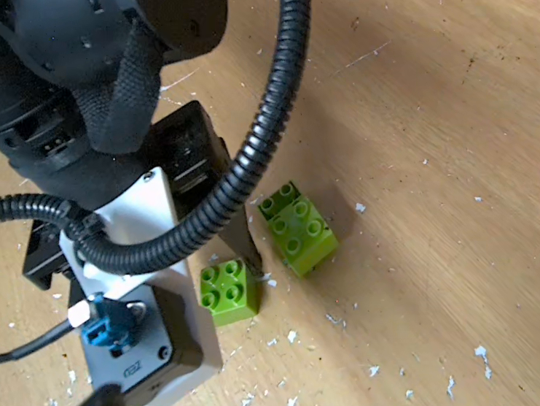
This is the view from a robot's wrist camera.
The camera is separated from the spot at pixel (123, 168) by 0.24 m.
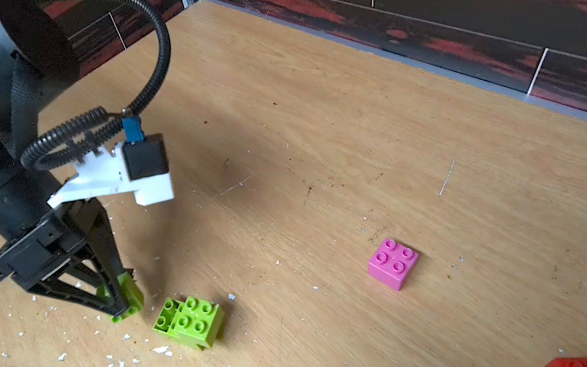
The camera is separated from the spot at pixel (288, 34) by 0.66 m.
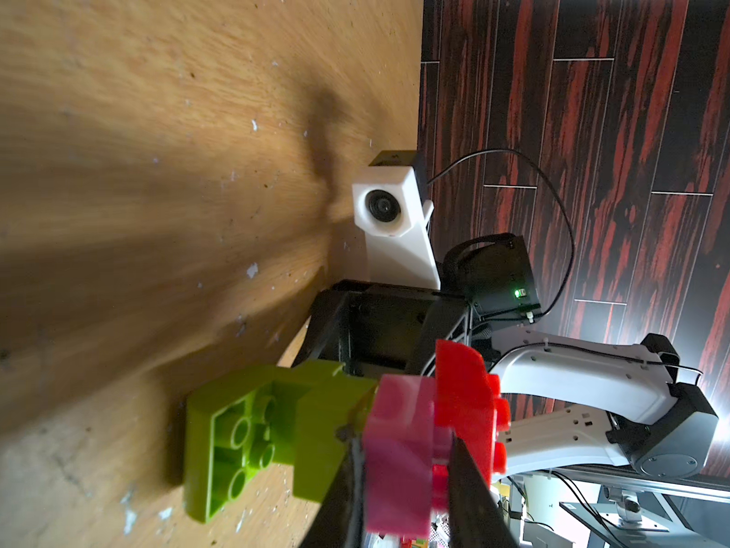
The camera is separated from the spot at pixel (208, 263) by 0.12 m.
